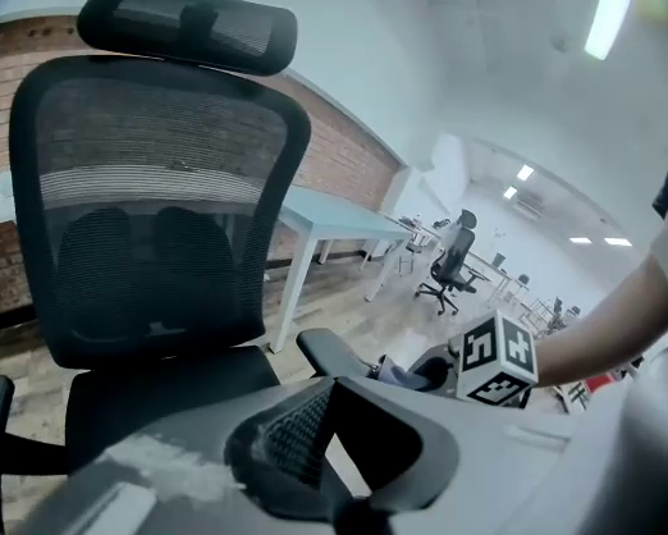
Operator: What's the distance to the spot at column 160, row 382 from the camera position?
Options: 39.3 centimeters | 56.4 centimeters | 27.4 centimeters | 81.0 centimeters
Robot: 27.4 centimeters
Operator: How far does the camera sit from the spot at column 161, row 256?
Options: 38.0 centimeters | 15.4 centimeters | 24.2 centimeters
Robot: 24.2 centimeters
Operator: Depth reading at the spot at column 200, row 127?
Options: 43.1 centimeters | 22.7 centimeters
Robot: 22.7 centimeters
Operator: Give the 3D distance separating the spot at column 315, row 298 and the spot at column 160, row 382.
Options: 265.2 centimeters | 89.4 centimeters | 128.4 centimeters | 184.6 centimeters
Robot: 128.4 centimeters
